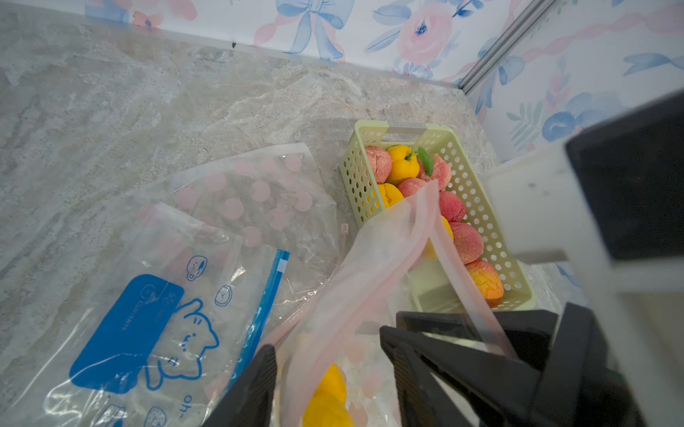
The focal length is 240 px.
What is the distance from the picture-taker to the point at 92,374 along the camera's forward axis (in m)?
0.199

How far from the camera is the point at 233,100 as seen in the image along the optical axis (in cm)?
36.8

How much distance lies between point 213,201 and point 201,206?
14 mm

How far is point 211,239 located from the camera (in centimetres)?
27.8

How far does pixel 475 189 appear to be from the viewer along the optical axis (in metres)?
0.410

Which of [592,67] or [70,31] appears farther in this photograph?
[592,67]

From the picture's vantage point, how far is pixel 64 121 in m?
0.270

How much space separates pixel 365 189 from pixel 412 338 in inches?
9.32

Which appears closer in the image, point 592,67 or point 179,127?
point 179,127

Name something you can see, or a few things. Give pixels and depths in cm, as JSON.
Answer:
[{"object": "pink-dotted bag", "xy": [256, 191], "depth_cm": 32.4}]

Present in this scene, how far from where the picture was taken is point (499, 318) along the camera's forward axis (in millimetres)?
122

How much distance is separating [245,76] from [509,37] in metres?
0.646

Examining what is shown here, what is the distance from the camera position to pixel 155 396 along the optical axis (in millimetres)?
216

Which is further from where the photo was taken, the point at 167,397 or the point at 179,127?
the point at 179,127

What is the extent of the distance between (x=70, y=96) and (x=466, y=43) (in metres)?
0.760

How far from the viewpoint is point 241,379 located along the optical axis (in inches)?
2.91

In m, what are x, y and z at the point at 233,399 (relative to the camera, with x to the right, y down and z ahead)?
(-0.029, 0.048, 0.067)

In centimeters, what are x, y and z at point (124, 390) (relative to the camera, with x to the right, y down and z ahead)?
(-18.6, 14.2, 20.8)
